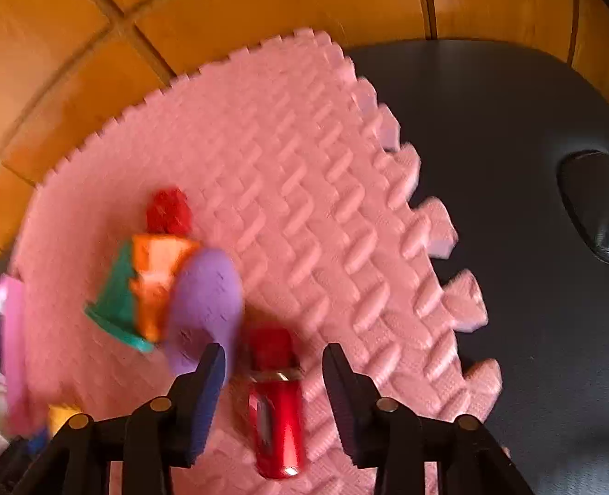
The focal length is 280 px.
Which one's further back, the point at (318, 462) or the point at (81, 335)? the point at (81, 335)
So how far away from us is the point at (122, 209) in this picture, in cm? 22.8 cm
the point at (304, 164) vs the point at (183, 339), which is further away the point at (304, 164)
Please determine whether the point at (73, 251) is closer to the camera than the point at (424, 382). nope
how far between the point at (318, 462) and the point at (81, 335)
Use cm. 21.5 cm
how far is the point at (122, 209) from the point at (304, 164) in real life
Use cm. 17.6 cm
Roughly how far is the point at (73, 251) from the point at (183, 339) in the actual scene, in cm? 22.1 cm
